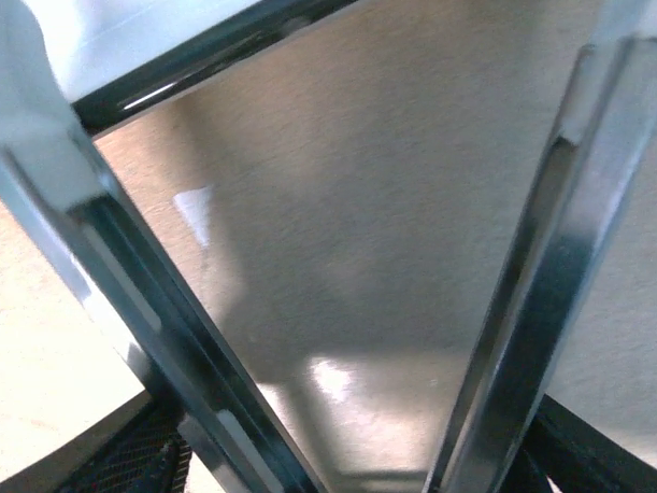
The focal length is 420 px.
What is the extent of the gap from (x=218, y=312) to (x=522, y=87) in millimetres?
81

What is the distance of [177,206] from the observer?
0.10 m

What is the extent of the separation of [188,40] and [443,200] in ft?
0.18

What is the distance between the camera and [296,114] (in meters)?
0.09

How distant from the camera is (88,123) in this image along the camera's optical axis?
0.252 ft

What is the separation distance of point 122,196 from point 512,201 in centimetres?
7.2

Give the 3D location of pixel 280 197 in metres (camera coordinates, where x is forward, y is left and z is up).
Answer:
(0.092, 0.010, 0.011)

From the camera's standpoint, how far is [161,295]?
0.07m

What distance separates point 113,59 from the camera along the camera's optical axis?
85 millimetres

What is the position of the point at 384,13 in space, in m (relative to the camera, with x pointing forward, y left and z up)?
(0.080, -0.011, 0.044)

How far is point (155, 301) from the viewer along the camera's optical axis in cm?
6.9

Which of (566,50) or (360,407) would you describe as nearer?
(566,50)

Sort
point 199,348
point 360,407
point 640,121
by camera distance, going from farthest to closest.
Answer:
point 360,407 > point 199,348 > point 640,121

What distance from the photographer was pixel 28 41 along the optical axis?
2.40 inches

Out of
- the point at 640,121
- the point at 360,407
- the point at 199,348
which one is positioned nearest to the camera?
the point at 640,121

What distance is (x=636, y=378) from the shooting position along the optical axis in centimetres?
8.9

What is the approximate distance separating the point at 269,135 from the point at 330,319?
0.04 metres

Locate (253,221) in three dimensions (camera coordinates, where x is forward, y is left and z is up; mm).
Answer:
(94, 17, 6)

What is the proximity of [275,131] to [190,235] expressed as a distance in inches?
1.21

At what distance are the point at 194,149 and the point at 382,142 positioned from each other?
0.04 m

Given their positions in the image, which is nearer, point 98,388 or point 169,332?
point 169,332

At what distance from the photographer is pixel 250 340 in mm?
101

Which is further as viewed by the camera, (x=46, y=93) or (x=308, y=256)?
(x=308, y=256)
